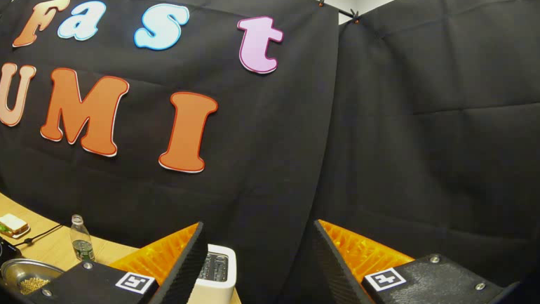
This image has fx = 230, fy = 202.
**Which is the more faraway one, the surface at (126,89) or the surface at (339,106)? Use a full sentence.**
Between the surface at (126,89) and the surface at (339,106), the object deeper in the scene is the surface at (339,106).

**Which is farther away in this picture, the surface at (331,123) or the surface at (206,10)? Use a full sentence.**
Out of the surface at (331,123) and the surface at (206,10), the one further from the camera is the surface at (331,123).

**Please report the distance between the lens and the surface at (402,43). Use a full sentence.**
Measured from the camera, the surface at (402,43) is 25.5 in away.

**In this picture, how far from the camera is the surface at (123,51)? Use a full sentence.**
From the viewpoint of this photo, the surface at (123,51) is 23.1 in away.

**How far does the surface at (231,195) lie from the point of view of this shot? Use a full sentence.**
The surface at (231,195) has a depth from the camera of 30.8 in.

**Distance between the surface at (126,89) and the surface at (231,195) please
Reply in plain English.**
Straight-line distance, the surface at (126,89) to the surface at (231,195): 21.9 in.

